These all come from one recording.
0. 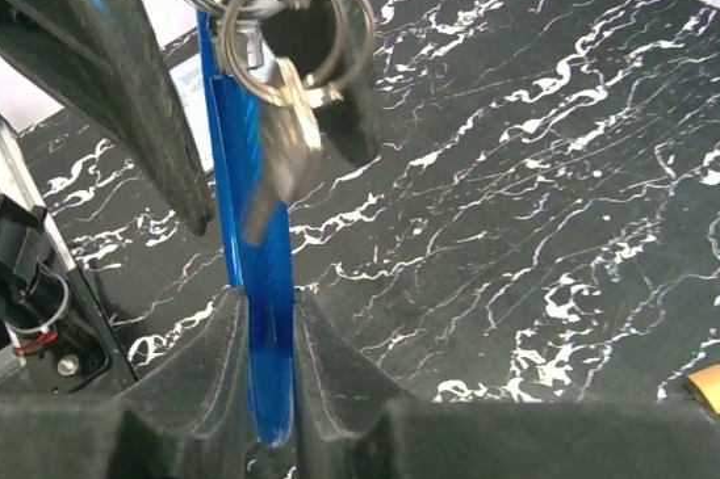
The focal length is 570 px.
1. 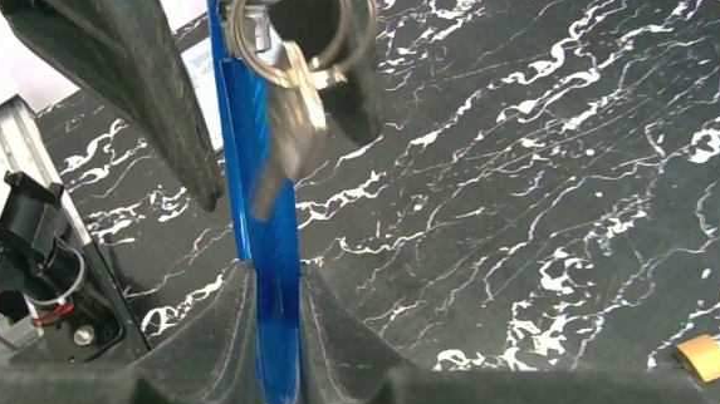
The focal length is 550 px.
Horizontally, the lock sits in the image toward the right.
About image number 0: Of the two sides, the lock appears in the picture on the right.
